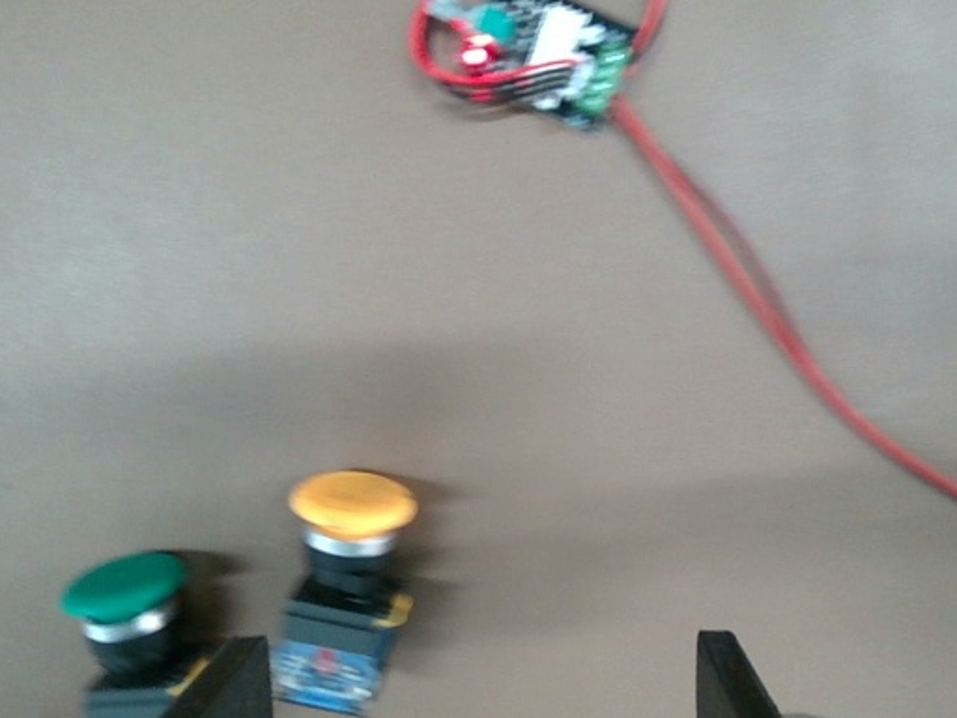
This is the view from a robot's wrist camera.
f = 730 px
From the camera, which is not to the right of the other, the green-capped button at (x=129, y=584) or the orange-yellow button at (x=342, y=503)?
the green-capped button
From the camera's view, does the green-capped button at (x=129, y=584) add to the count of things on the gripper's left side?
yes
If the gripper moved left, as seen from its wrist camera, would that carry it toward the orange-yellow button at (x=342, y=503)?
yes
